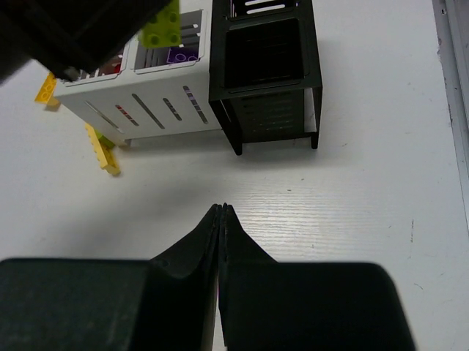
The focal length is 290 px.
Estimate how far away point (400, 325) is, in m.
0.030
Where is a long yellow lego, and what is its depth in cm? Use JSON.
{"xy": [108, 164], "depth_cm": 40.2}
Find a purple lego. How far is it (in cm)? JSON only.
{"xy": [178, 55], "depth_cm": 36.8}
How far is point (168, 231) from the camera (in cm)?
37.9
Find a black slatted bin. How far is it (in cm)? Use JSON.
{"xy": [254, 66], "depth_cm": 35.0}
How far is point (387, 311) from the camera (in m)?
0.031
